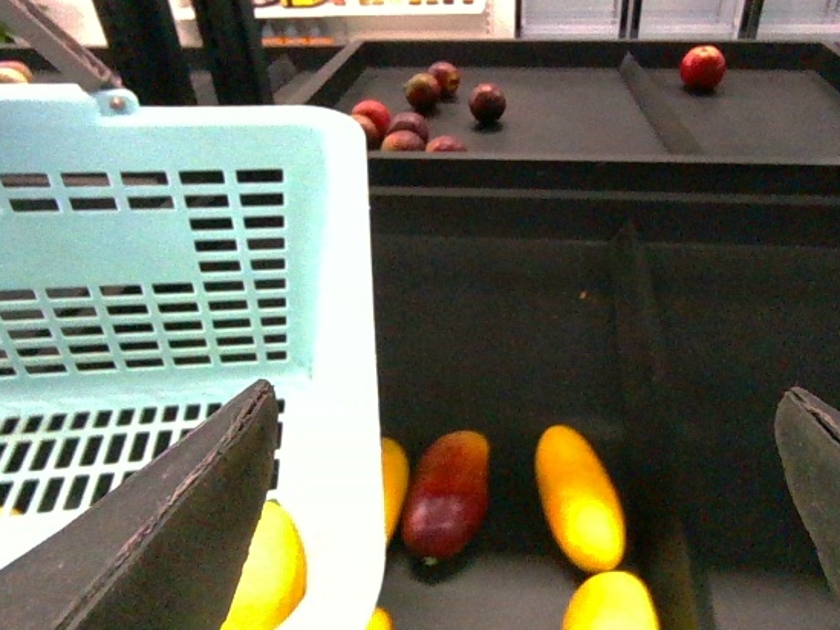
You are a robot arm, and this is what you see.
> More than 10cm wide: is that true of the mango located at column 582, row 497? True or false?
False
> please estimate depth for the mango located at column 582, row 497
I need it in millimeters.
481mm
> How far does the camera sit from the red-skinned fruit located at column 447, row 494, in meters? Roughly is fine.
0.47m
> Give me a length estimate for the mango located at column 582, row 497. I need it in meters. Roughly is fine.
0.13m
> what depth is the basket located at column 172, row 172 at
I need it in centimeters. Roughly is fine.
33cm
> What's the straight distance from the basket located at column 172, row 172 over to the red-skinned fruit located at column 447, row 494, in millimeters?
304mm
